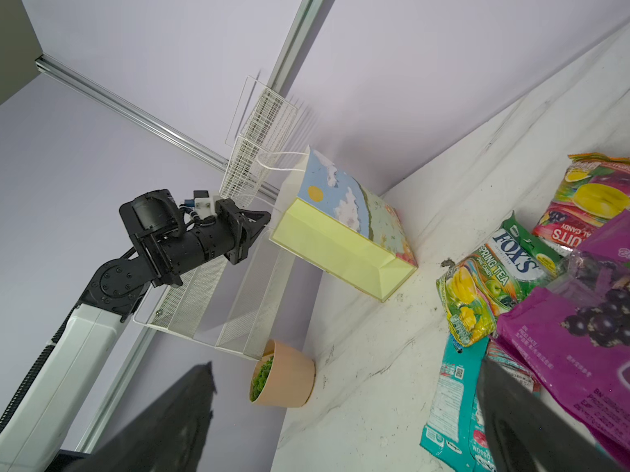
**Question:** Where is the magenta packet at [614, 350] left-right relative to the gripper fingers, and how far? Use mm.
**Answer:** It's 193 mm right.

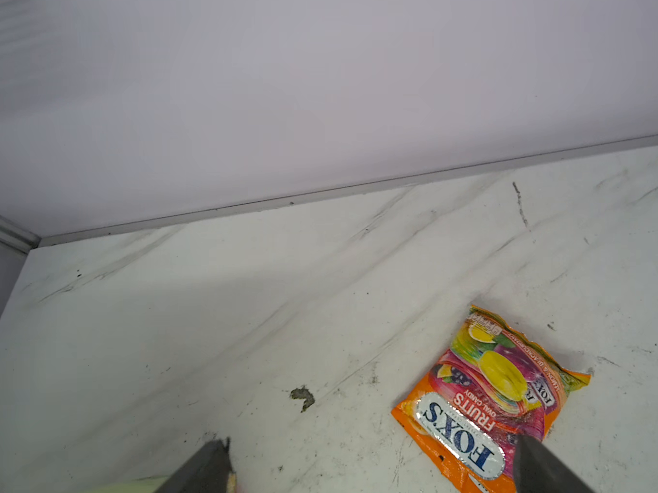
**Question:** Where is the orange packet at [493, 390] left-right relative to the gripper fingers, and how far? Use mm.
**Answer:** It's 126 mm right.

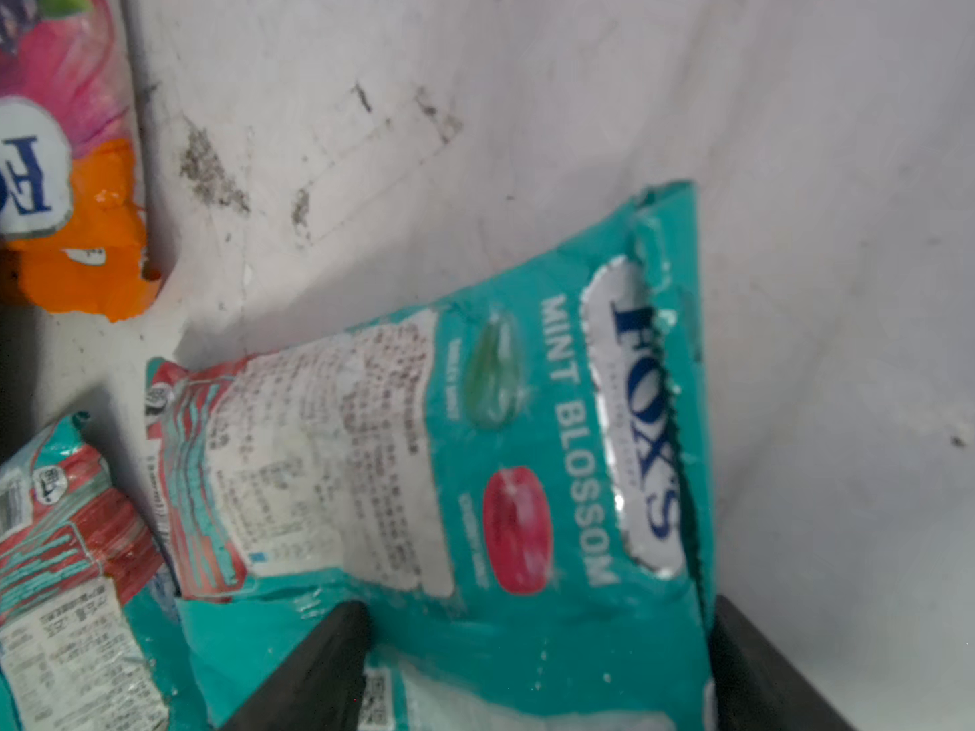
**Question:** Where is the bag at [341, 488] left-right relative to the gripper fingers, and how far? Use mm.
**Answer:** It's 35 mm left.

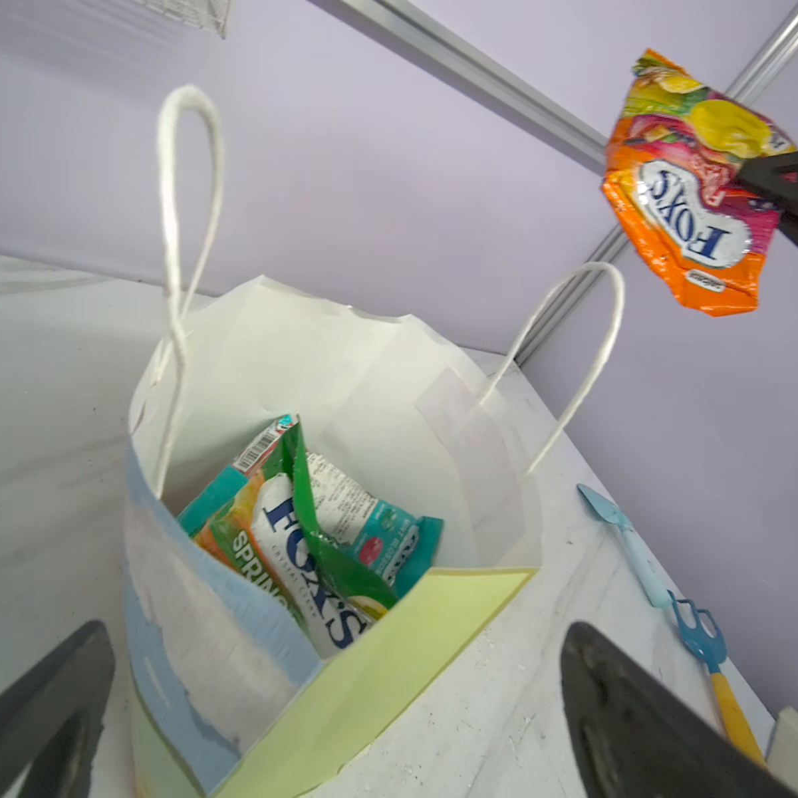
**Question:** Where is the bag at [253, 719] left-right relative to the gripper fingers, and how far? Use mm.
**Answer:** It's 28 mm left.

